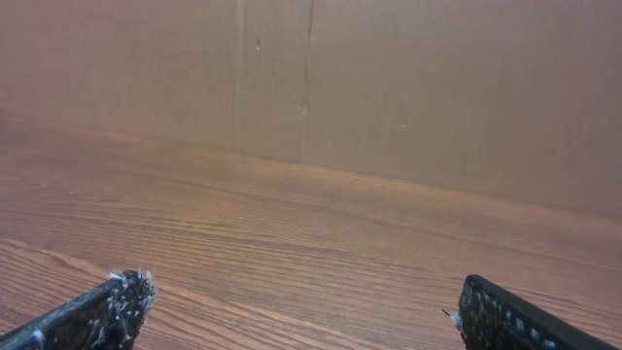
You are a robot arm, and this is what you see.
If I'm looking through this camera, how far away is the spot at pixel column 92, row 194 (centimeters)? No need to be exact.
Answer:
Maybe 48 centimeters.
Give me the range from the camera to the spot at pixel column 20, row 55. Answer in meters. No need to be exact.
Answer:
Around 0.73 meters.
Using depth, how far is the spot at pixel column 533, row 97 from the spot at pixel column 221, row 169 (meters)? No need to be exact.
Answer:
Straight line: 0.56 meters.
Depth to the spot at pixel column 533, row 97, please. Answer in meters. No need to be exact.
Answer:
It's roughly 0.52 meters from the lens.
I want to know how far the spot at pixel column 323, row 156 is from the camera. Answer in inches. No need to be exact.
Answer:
It's 25 inches away.
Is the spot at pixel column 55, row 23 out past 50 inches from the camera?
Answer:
no
